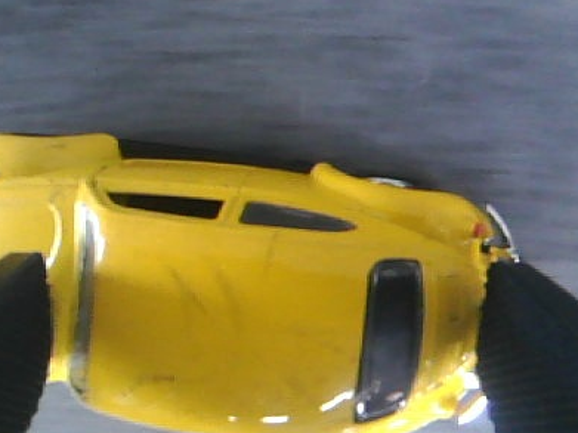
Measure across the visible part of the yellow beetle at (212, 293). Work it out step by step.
Physical span: about 4.2 cm
Endpoints: (194, 431), (230, 165)
Apparent span = sqrt((230 - 194)^2 + (431 - 165)^2) = 268 px
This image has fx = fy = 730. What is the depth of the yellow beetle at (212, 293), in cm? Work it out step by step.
Distance = focal length * physical span / apparent span = 730 * 4.2 / 268 = 11.4 cm
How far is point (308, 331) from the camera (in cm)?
11.0
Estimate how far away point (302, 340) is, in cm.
11.0
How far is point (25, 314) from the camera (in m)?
0.10
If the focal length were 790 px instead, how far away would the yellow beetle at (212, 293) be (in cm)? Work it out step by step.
Distance = focal length * physical span / apparent span = 790 * 4.2 / 268 = 12.4 cm
